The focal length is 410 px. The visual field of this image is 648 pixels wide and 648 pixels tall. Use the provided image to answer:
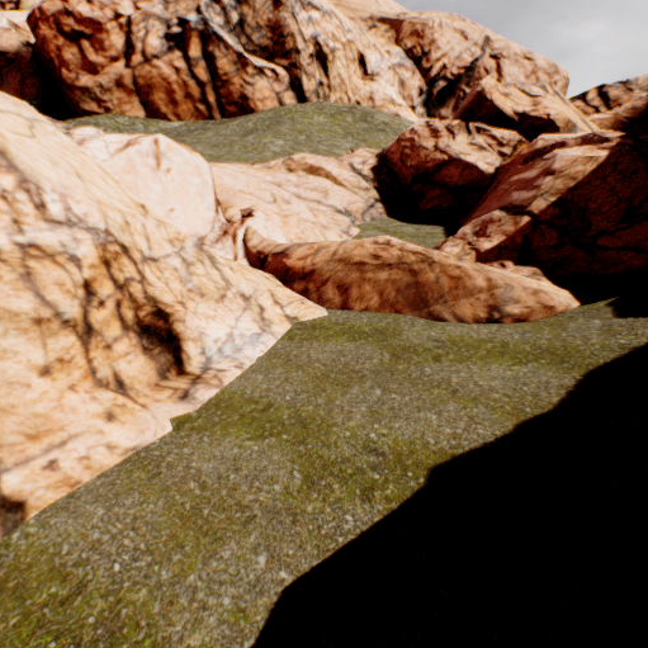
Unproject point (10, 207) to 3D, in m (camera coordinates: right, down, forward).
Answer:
(-3.99, -1.49, 5.13)

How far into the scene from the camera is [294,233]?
13.9 meters

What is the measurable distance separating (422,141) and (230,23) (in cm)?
3241

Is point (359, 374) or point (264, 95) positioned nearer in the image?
point (359, 374)

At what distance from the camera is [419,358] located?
7.14m

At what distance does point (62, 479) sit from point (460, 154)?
18.1m

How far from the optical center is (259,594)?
12.4 feet

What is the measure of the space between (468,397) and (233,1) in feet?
158

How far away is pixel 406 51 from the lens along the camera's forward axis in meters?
53.6

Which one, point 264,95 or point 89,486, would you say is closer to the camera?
point 89,486

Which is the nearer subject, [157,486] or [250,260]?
[157,486]

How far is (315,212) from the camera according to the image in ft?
55.3

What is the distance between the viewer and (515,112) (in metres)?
19.1

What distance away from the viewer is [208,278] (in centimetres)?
799

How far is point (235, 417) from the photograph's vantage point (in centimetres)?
612

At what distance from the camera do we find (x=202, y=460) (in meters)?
5.35

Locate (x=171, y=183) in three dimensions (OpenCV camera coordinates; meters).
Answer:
(-4.35, -4.04, 11.47)

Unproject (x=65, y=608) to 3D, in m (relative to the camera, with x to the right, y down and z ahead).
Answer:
(-2.33, 2.55, 3.80)

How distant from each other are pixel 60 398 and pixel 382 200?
54.3 feet

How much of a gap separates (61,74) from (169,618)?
50.4 meters

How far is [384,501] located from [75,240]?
5240 millimetres

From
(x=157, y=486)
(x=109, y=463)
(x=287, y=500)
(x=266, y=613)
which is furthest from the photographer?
(x=109, y=463)

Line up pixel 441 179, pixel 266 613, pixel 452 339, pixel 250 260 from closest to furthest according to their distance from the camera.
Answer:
1. pixel 266 613
2. pixel 452 339
3. pixel 250 260
4. pixel 441 179
